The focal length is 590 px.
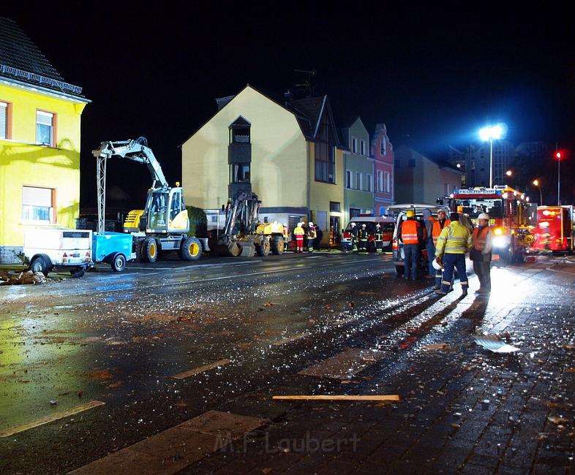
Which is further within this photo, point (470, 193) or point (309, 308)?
point (470, 193)

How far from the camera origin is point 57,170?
26797 mm

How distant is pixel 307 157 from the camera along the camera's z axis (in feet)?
146

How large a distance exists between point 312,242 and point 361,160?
53.2ft

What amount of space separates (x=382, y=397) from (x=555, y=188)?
6011 centimetres

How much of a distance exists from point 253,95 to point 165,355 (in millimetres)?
40741

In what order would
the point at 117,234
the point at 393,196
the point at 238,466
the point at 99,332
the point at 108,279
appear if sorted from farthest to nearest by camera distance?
the point at 393,196
the point at 117,234
the point at 108,279
the point at 99,332
the point at 238,466

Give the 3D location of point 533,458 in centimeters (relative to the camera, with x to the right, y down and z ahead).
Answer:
(158, 142, 380)

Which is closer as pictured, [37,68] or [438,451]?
[438,451]

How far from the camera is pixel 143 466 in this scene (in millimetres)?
3701

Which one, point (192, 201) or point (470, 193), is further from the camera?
point (192, 201)

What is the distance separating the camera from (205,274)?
1878cm

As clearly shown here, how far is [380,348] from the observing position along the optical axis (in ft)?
23.6

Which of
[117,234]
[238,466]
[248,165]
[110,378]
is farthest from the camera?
[248,165]

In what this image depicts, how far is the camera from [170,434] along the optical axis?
426 cm

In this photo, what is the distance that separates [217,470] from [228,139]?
43945mm

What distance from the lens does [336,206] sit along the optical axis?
163 feet

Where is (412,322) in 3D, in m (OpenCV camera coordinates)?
(1.90, 1.29, 9.00)

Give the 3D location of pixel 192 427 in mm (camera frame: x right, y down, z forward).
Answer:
(-705, 1412, 4414)

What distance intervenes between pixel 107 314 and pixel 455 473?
25.0ft

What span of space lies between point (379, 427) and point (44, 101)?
84.0ft

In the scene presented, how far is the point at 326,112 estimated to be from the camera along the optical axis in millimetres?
47781

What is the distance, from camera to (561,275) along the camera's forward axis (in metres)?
18.1
